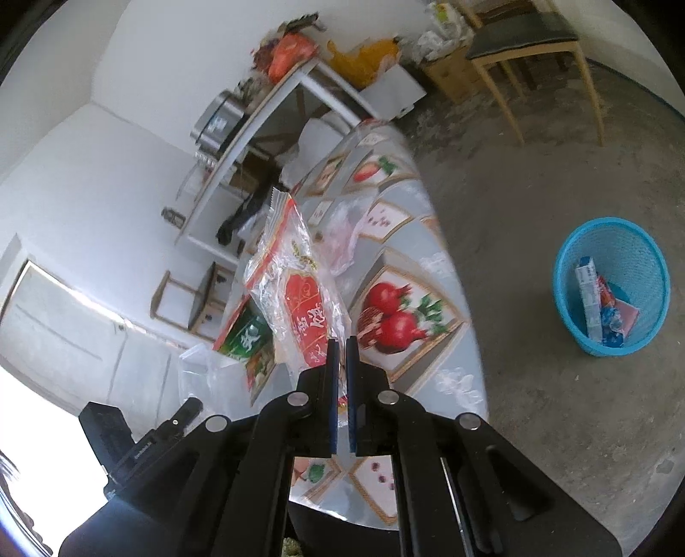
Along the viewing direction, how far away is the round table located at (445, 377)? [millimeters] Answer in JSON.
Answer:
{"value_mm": 196}
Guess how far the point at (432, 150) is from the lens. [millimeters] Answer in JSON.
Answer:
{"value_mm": 1125}
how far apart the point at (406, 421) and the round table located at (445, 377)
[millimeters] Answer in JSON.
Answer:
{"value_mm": 151}
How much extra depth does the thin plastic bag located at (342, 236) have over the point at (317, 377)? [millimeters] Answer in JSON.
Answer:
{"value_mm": 292}
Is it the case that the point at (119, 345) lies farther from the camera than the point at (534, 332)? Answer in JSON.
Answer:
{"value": true}
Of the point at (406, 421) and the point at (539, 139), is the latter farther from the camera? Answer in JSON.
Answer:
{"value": true}
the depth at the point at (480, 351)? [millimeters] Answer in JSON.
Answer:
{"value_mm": 599}
